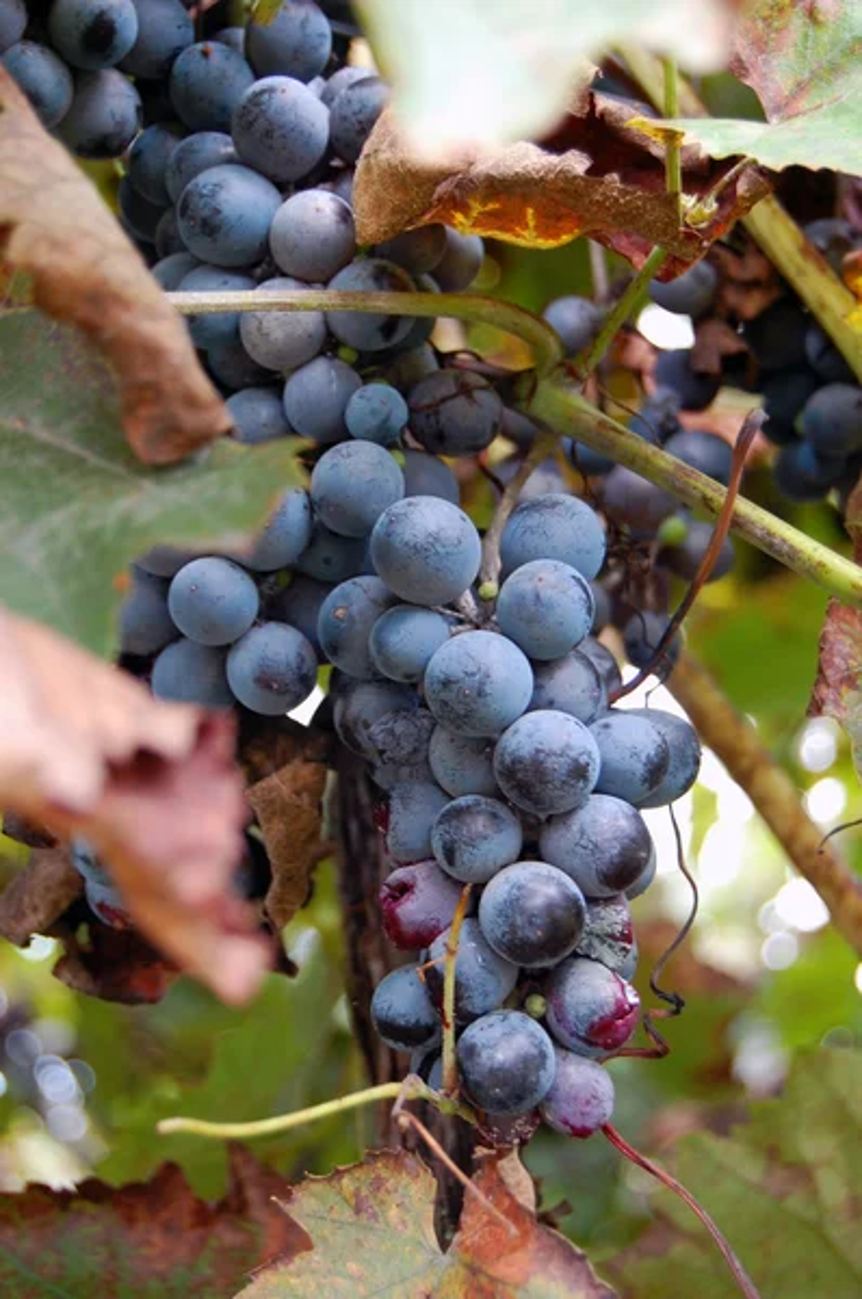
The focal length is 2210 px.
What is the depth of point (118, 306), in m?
0.261
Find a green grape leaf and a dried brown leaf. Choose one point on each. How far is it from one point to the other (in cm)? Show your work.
Green grape leaf: at (408, 1250), depth ≈ 29.3 cm
Dried brown leaf: at (549, 189), depth ≈ 31.6 cm
Difference across the image ≈ 14.7 cm
Depth difference = 31.6 - 29.3 = 2.3 cm
Total distance = sqrt(difference across the image^2 + depth difference^2) = sqrt(14.7^2 + 2.3^2) = 14.9 cm
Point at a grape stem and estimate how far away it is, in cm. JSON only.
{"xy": [384, 306], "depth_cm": 31.8}
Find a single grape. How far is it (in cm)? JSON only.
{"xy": [598, 845], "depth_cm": 28.9}
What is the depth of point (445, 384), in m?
0.331
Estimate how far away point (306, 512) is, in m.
0.316
